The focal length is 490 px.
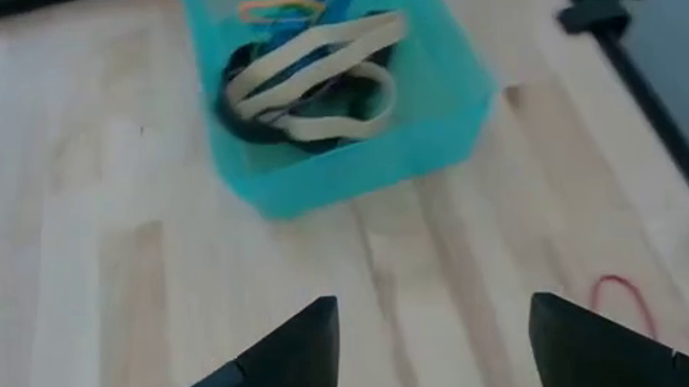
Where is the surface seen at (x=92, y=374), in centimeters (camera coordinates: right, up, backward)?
(-16.2, -11.7, -32.2)

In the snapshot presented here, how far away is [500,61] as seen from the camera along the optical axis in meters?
0.403

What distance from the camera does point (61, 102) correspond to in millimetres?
452

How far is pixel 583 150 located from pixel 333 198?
18.7 centimetres

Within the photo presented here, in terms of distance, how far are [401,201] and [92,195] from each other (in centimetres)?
23.9

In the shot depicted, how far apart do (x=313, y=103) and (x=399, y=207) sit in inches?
4.04

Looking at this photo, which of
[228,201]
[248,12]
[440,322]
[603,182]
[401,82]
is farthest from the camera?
[248,12]

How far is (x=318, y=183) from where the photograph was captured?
0.327 metres

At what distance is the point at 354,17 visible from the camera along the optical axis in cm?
43.9

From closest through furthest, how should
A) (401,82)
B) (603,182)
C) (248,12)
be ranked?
1. (603,182)
2. (401,82)
3. (248,12)

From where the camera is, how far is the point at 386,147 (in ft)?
1.026

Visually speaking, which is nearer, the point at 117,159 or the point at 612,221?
the point at 612,221

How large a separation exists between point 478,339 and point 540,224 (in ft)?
0.302

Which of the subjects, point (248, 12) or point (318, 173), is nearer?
point (318, 173)

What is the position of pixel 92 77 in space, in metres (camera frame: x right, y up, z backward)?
(-0.223, 0.102, -0.462)

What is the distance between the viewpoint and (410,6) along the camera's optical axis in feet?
1.363

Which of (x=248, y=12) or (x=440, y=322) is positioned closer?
(x=440, y=322)

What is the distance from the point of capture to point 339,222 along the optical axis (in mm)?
349

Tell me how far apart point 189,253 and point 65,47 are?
0.267m

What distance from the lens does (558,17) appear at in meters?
0.412

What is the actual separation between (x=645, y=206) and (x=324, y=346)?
1.032 feet

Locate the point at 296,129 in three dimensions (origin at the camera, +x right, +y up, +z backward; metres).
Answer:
(-0.032, 0.045, -0.353)

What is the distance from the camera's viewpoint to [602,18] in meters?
0.398
